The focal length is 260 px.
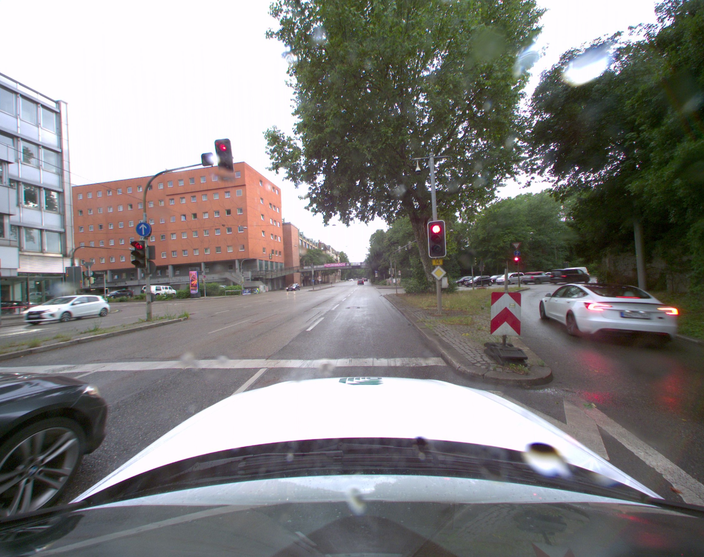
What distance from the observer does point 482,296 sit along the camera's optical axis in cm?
1677

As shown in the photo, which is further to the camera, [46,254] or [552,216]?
[552,216]

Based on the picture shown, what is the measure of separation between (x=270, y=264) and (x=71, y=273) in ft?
153

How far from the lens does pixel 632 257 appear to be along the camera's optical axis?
17664 mm

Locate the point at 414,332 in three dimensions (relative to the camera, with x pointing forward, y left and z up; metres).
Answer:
(7.48, -1.63, -1.55)

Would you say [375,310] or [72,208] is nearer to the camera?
[375,310]

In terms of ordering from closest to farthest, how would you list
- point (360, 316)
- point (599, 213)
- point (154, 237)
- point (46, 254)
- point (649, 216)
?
point (360, 316)
point (649, 216)
point (599, 213)
point (46, 254)
point (154, 237)

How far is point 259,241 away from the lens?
60.9 metres

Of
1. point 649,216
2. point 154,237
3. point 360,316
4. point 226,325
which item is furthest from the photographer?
point 154,237

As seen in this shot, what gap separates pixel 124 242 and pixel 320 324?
75.0 m

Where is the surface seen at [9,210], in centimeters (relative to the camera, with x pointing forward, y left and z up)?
(1759, 2322, 440)

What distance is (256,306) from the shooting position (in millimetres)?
17722

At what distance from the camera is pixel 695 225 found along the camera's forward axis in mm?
8924

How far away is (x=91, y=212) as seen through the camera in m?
62.9

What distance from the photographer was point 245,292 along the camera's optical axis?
147 ft

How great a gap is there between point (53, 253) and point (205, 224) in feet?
122

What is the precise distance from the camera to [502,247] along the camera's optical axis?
62.3 m

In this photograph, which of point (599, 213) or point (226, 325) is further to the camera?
point (599, 213)

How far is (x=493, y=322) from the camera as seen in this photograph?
4608 mm

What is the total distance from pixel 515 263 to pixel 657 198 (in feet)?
202

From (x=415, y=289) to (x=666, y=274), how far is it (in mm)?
13721

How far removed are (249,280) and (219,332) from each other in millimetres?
51412

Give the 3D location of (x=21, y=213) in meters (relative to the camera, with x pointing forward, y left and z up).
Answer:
(20.79, 26.48, 4.95)
